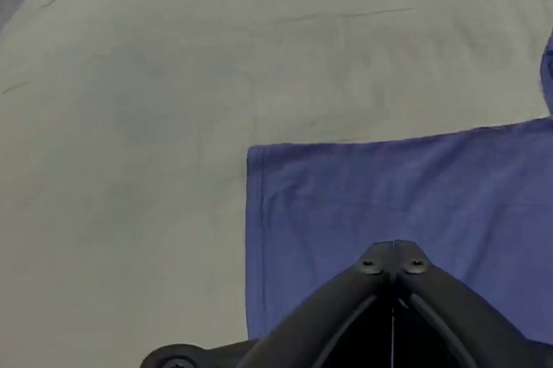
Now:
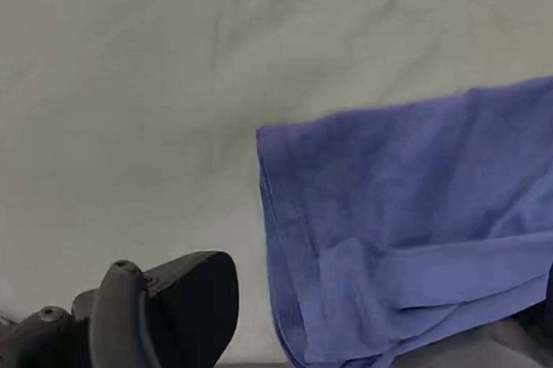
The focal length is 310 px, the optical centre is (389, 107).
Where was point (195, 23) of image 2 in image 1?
[175, 255]
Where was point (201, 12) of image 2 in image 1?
[179, 242]
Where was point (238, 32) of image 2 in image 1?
[218, 274]
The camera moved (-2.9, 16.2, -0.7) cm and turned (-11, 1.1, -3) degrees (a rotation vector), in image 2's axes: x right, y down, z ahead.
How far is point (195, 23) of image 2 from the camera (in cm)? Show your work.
Same point in image 1: (175, 255)
Lens distortion: too large to triangulate
Estimated depth ≈ 24.8 cm
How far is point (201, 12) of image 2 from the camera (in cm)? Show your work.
Same point in image 1: (179, 242)
Lens distortion: too large to triangulate
Estimated depth ≈ 25.4 cm
